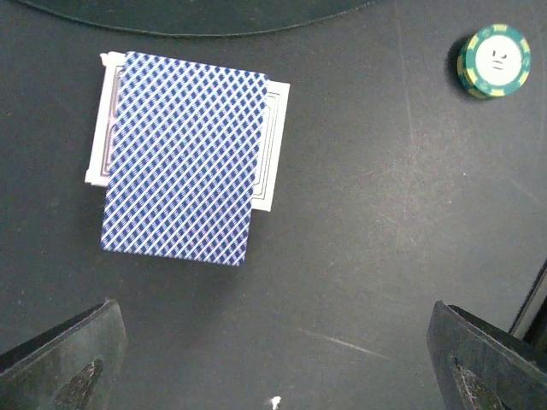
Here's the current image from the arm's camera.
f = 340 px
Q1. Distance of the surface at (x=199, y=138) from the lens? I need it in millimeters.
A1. The camera is 149 millimeters from the surface at (x=199, y=138).

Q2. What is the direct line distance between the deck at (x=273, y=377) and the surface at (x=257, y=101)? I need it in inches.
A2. Around 6.0 inches, point to point.

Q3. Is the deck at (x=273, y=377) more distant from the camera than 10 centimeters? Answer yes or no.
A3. yes

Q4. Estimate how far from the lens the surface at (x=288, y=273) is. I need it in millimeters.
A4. About 190 millimeters.

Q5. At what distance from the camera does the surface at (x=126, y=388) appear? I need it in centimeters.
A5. Looks like 18.4 centimeters.

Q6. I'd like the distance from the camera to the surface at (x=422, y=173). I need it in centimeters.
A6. Estimated at 19.6 centimeters.

